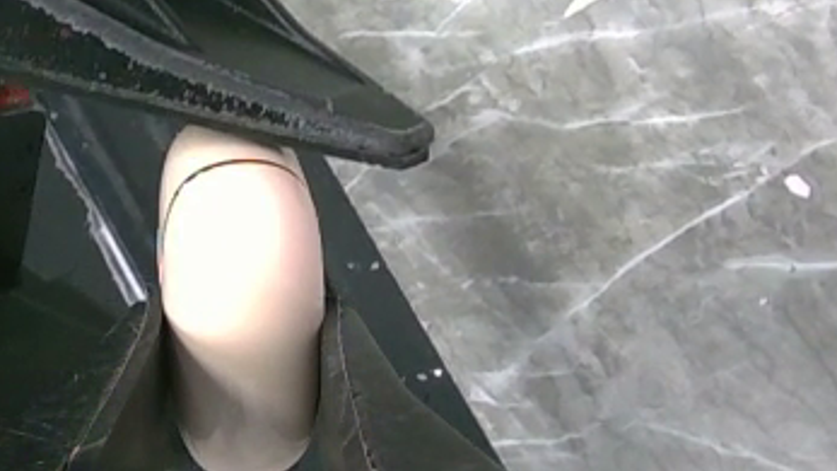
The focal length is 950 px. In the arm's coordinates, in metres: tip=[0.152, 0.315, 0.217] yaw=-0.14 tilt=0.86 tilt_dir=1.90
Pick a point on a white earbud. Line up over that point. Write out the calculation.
White earbud: at (242, 257)
Where the gripper would land: (543, 192)
Offset right in the image ~ 0.011 m (measured parallel to the ground, though from here the point appears left of the landing spot)
Offset up in the image ~ 0.016 m (measured parallel to the ground, though from here the point appears below the landing spot)
Image right, in the arm's axes = (cos(yaw), sin(yaw)) = (cos(-0.14), sin(-0.14)) = (0.990, -0.140)
Image up, in the arm's axes = (-sin(yaw), cos(yaw)) = (0.140, 0.990)
Move = offset right * image right + offset up * image up = 0.011 * (0.990, -0.140) + 0.016 * (0.140, 0.990) = (0.013, 0.014) m
New position = tip + move = (0.152, 0.315) + (0.013, 0.014) = (0.165, 0.329) m
Length of the move = sqrt(0.013**2 + 0.014**2) = 0.019 m
Lined up before the move (within 0.02 m)? 0.019 < 0.02, so yes
